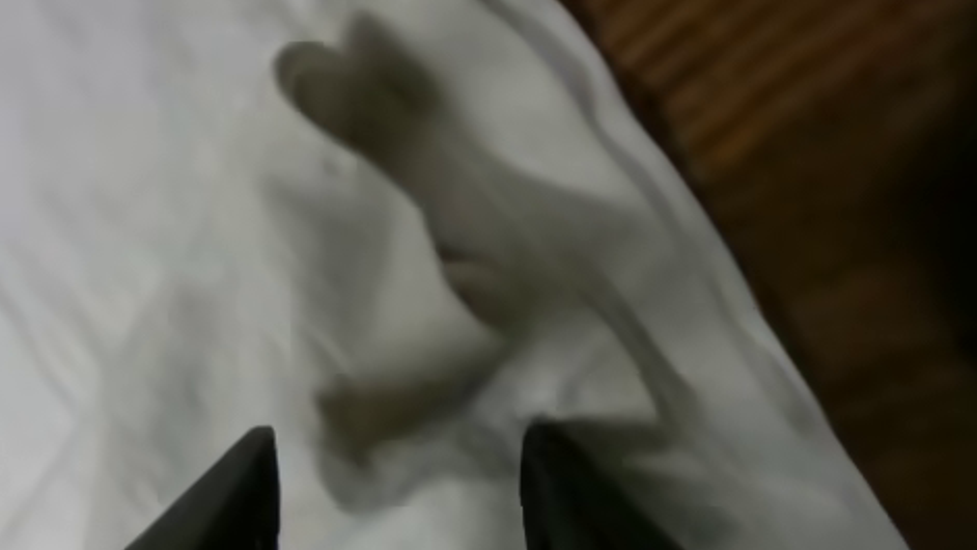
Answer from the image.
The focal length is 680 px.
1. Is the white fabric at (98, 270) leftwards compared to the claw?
Yes
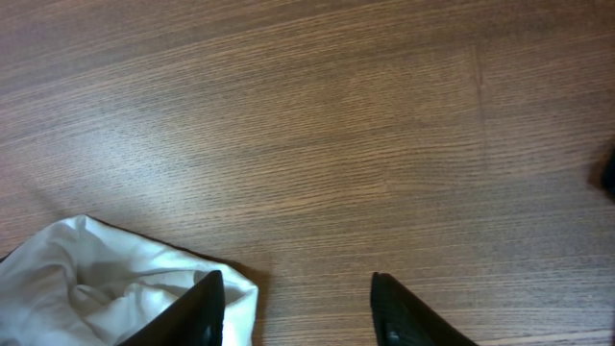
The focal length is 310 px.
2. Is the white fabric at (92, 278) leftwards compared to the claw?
Yes
